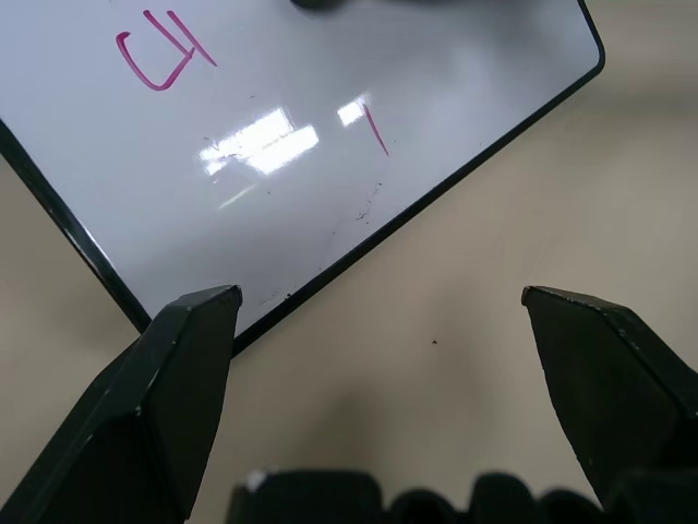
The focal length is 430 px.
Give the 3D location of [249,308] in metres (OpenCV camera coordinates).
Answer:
(-0.032, 0.014, 0.137)

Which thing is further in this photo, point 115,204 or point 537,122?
point 537,122

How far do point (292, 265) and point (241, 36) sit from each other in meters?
0.08

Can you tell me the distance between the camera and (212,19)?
0.14 metres

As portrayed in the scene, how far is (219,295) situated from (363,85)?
0.369ft

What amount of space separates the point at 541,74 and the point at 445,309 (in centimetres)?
14.1

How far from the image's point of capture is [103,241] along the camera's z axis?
0.398ft

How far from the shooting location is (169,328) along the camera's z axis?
71 millimetres

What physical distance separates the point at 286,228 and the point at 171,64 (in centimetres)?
6.3

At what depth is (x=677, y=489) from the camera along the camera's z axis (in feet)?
0.16

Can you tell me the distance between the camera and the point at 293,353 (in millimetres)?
141

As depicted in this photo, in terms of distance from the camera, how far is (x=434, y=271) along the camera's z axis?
0.16m

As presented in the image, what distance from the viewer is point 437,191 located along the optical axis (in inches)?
6.94

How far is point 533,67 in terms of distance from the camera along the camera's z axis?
212 mm

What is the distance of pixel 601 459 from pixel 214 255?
11.2 cm

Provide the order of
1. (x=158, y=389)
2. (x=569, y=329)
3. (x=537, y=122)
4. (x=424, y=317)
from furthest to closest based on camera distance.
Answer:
(x=537, y=122)
(x=424, y=317)
(x=569, y=329)
(x=158, y=389)

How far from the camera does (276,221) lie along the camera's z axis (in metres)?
0.14

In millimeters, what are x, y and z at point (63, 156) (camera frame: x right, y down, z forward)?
(-80, -30, 118)

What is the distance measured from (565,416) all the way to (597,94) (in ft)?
0.69

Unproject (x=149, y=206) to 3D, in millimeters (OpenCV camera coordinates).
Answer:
(-60, -17, 128)

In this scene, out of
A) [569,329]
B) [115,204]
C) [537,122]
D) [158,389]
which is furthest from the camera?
[537,122]

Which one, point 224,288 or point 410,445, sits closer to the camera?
point 224,288

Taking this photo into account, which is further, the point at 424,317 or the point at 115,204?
the point at 424,317
